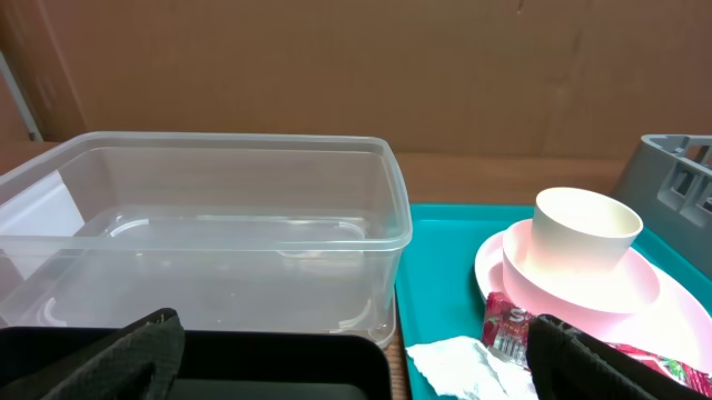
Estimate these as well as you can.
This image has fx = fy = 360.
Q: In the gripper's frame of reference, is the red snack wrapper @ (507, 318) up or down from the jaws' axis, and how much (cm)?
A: 10.8 cm down.
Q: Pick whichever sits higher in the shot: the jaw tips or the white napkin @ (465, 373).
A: The jaw tips.
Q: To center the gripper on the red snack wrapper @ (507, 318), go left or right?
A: Right.
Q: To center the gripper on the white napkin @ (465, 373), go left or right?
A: Right.
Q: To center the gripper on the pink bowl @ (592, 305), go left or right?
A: Right.
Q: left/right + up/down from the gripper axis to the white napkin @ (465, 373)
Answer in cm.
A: 7.6 cm right, 14.5 cm down.
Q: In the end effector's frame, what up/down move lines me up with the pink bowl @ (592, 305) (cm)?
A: 12.1 cm down.
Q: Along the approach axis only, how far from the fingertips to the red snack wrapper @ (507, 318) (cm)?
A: 11.6 cm.
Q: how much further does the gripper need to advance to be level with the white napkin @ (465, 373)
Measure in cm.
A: 10.0 cm.
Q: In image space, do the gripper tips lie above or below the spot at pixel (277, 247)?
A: Below.
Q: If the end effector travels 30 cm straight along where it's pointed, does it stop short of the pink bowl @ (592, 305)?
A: No.
